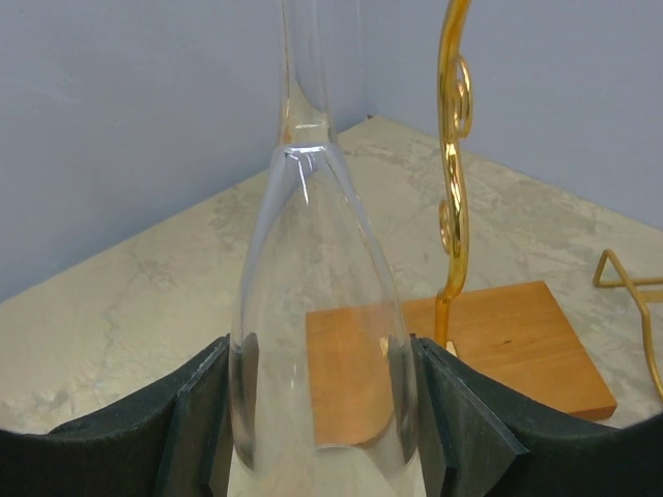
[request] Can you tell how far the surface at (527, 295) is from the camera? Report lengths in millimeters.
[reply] 377 millimeters.
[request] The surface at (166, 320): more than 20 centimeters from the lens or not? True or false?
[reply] True.
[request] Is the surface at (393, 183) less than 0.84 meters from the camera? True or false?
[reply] True.
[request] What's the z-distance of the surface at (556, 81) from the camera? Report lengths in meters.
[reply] 0.464 meters.
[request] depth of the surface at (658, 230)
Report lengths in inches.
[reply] 17.4 inches.
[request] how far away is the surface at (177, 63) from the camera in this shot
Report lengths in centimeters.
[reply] 52.3 centimeters.
